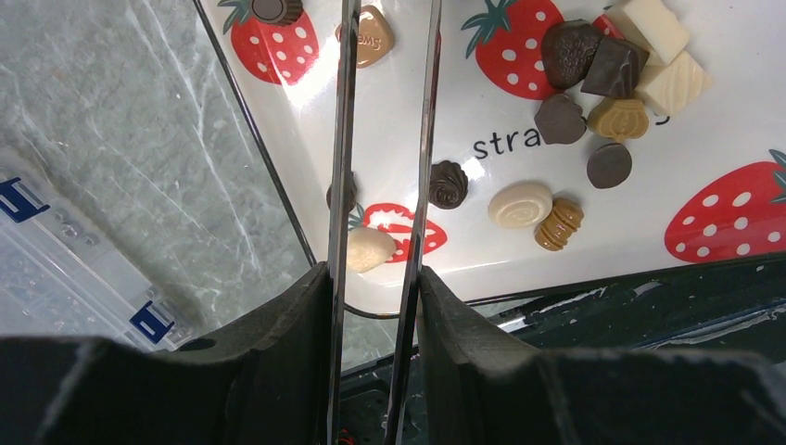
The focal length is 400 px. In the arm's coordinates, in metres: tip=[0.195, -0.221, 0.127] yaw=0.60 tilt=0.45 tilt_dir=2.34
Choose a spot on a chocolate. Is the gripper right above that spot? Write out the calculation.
Chocolate: pixel (449, 184)
Where the gripper would land: (398, 175)
Offset right in the image ≈ 0.031 m
Offset up in the image ≈ 0.001 m
Image right, in the arm's axes = (cos(yaw), sin(yaw)) = (cos(0.60), sin(0.60)) = (0.825, 0.565)
Image up, in the arm's axes = (-sin(yaw), cos(yaw)) = (-0.565, 0.825)
Move = offset right × image right + offset up × image up = 0.031 × (0.825, 0.565) + 0.001 × (-0.565, 0.825) = (0.025, 0.018) m
Goal = tip + move = (0.195, -0.221) + (0.025, 0.018) = (0.220, -0.203) m
Length of the move = √(0.025² + 0.018²) = 0.031 m
Lined up (within 0.02 m)? 0.031 ≥ 0.02, so no
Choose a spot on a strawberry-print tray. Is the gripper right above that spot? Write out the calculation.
Strawberry-print tray: pixel (694, 210)
Where the gripper would land: (398, 175)
Offset right in the image ≈ 0.181 m
Offset up in the image ≈ -0.014 m
Image right, in the arm's axes = (cos(yaw), sin(yaw)) = (cos(0.60), sin(0.60)) = (0.825, 0.565)
Image up, in the arm's axes = (-sin(yaw), cos(yaw)) = (-0.565, 0.825)
Move = offset right × image right + offset up × image up = 0.181 × (0.825, 0.565) + (-0.014) × (-0.565, 0.825) = (0.157, 0.091) m
Goal = tip + move = (0.195, -0.221) + (0.157, 0.091) = (0.352, -0.130) m
Length of the move = √(0.157² + 0.091²) = 0.181 m
Lined up (within 0.02 m)? 0.181 ≥ 0.02, so no
